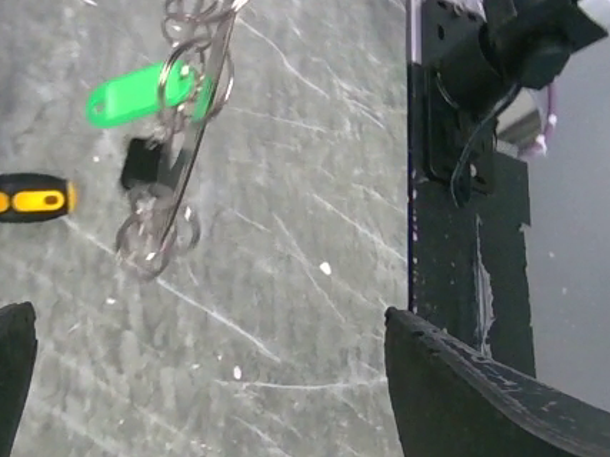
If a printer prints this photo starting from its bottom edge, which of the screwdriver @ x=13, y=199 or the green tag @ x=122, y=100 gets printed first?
The screwdriver.
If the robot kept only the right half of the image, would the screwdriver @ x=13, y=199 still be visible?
No.
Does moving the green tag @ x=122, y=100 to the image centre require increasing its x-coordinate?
Yes.
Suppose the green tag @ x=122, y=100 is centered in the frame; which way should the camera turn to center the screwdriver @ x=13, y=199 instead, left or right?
Left.
